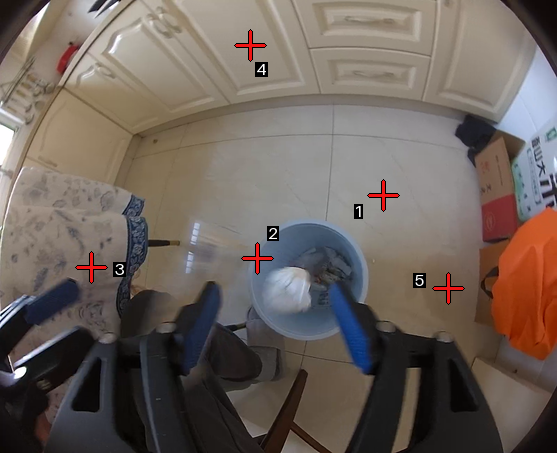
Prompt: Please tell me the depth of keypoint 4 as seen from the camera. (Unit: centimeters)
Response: 50.5

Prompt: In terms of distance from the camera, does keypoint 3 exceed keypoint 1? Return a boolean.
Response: false

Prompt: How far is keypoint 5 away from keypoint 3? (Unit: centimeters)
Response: 87.6

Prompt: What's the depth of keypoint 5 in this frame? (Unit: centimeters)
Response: 50.5

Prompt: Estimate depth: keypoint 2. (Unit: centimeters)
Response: 46.0

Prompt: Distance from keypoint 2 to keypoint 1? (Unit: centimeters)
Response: 46.6

